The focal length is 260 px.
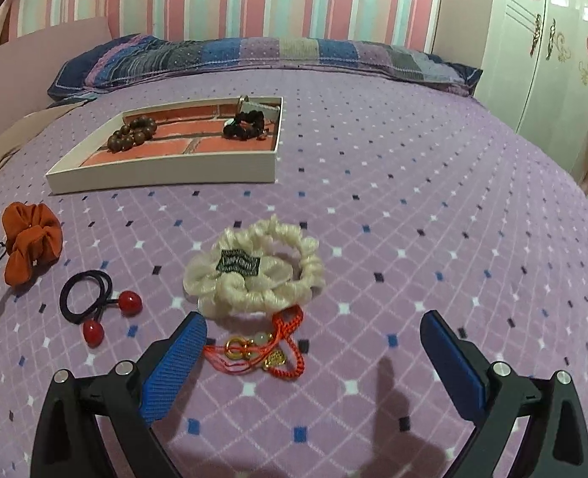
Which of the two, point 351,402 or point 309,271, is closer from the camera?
point 351,402

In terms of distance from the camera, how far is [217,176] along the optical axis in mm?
254

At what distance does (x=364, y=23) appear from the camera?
3.892 feet

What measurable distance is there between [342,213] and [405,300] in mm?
99

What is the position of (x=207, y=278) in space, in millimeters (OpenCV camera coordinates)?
(-54, 24, 156)

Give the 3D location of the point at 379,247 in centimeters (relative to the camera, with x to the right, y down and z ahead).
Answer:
(6.7, 0.7, 19.8)

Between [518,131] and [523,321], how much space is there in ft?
5.17

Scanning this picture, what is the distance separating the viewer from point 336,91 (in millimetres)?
584

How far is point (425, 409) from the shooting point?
0.345 ft

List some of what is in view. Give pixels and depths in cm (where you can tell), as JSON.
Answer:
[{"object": "white wardrobe", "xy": [564, 48]}, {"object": "cream scrunchie", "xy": [256, 272], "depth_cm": 15.9}]

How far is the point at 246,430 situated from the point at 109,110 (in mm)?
832

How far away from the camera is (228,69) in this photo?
0.87 m

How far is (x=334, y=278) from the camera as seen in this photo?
17.4 cm

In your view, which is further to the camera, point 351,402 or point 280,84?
point 280,84

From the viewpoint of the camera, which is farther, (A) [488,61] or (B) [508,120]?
(B) [508,120]

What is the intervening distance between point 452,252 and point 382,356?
0.398 ft

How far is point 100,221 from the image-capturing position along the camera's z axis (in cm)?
21.0

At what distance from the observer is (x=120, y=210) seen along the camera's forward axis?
0.22 metres
